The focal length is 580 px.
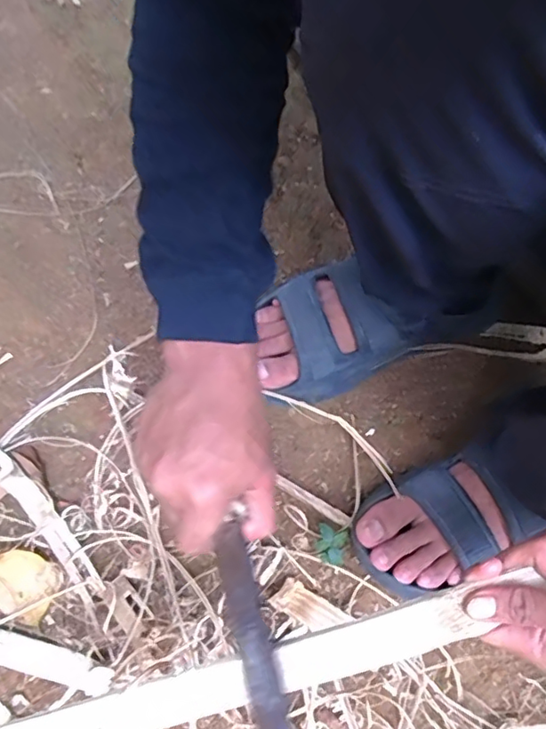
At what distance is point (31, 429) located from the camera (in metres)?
0.562

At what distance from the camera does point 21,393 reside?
578 millimetres

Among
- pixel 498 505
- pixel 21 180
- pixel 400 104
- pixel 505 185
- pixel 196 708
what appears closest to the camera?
pixel 400 104

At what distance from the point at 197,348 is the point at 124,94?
0.469 m

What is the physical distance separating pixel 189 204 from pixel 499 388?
0.369 meters

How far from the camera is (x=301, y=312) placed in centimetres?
51.8

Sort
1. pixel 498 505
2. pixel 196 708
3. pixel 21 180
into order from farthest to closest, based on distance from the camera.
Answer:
1. pixel 21 180
2. pixel 498 505
3. pixel 196 708

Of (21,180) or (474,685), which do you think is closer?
(474,685)

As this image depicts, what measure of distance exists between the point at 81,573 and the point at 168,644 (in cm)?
10.1

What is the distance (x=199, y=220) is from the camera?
33.0 centimetres

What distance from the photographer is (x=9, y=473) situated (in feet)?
1.743

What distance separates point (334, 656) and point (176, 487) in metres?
0.135

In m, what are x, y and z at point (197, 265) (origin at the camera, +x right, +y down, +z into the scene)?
(-0.041, -0.053, 0.334)

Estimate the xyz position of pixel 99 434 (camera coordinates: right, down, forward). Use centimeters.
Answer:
(-16.8, 7.0, 56.3)

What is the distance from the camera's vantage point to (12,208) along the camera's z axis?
25.68 inches

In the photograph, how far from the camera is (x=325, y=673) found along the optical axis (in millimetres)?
315

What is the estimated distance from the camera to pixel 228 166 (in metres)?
0.333

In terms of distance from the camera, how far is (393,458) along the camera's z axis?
1.740ft

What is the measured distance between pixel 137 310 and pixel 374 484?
0.973 ft

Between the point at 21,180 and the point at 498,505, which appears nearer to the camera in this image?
the point at 498,505

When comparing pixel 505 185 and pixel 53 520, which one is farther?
pixel 53 520

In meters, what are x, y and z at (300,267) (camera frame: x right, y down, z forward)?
(0.029, -0.098, 0.619)
